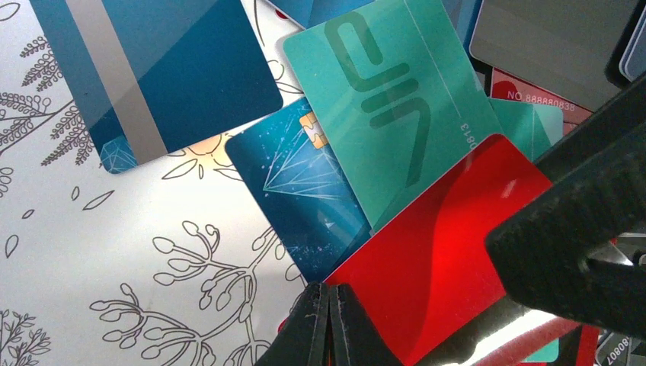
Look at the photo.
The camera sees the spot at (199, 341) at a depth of 9.3 cm.
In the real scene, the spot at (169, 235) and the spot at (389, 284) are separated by 6.4 cm, point to point.
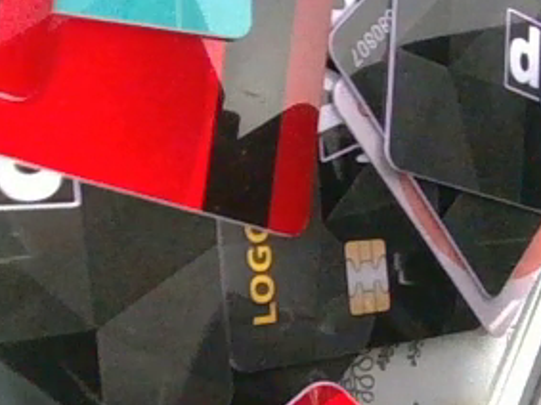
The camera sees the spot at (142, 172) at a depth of 10.3 cm.
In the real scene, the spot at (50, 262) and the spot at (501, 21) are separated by 9.5 cm, point to point.
